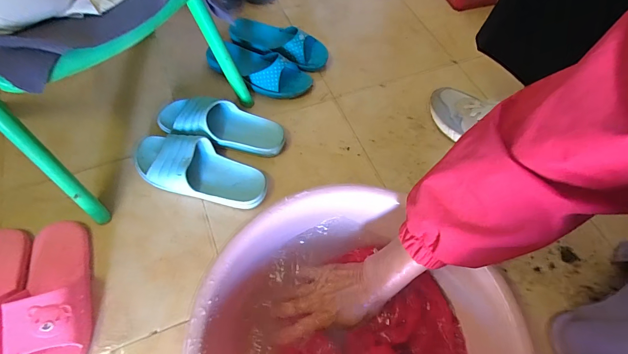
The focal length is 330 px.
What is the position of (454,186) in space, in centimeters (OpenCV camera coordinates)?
(12.6, 0.9, 29.6)

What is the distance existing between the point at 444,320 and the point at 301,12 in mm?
717

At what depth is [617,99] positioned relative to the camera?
213 mm

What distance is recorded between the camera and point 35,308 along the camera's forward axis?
396 mm

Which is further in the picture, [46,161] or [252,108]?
[252,108]

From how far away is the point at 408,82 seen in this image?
695 millimetres

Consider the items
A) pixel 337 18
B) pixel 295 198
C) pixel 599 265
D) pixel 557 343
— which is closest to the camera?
pixel 295 198

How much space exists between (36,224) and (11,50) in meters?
0.308

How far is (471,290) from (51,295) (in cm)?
52.7

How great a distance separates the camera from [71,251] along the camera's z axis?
18.56 inches

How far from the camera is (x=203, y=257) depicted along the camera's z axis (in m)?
0.491

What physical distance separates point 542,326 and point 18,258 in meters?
0.778

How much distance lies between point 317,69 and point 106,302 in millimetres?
555

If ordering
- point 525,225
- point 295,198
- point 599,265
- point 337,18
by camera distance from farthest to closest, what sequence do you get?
1. point 337,18
2. point 599,265
3. point 295,198
4. point 525,225

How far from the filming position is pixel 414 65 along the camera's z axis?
0.716 metres

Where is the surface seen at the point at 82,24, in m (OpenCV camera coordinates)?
(-0.265, -0.175, 0.368)

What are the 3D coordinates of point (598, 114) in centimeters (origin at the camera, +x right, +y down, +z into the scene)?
(18.7, -4.1, 22.0)

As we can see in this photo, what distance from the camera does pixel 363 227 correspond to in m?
0.459

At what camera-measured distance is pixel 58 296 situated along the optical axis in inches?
16.03

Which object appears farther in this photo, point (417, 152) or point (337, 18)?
point (337, 18)

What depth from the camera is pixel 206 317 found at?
0.329 m

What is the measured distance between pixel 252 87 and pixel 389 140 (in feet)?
0.948

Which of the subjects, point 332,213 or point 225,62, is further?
point 225,62
